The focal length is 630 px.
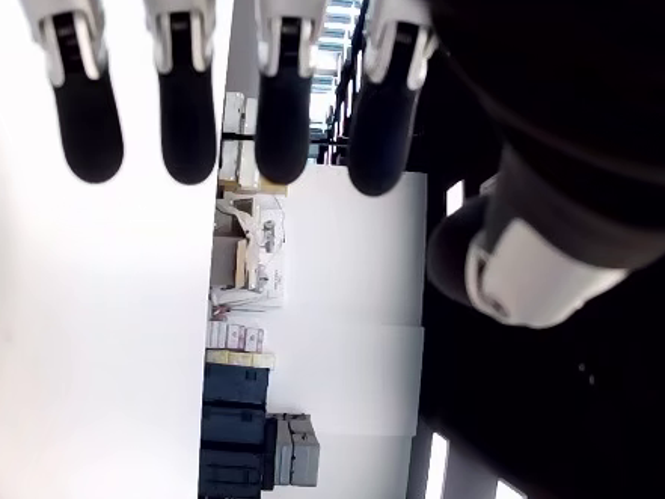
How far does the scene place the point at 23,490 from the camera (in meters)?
0.145

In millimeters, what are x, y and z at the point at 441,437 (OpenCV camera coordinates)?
(717, 1208, 3905)

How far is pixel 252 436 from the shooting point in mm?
3371

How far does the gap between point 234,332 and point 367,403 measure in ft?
3.246

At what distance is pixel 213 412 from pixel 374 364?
1.212 metres

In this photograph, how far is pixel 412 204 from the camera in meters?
4.196

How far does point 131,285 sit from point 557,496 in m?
2.843

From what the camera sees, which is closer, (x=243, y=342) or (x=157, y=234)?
(x=157, y=234)

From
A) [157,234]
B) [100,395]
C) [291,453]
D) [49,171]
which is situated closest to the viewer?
[49,171]

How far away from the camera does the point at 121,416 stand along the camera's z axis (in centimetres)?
25.9

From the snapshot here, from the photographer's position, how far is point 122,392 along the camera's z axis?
260mm

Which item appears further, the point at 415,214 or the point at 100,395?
the point at 415,214

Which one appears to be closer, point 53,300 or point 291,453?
point 53,300

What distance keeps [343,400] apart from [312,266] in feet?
2.949

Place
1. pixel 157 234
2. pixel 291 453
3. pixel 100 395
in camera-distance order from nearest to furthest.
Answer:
pixel 100 395 < pixel 157 234 < pixel 291 453

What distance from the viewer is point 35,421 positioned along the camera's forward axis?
0.512ft

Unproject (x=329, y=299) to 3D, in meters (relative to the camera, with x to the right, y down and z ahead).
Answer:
(-0.018, 0.320, 4.072)

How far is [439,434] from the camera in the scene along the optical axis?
3932 mm

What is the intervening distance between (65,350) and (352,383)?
3980 millimetres

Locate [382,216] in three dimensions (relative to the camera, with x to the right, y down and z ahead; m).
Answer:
(0.329, -0.220, 4.159)

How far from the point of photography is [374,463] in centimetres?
403.8

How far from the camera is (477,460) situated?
11.138 feet

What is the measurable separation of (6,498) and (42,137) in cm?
9.5
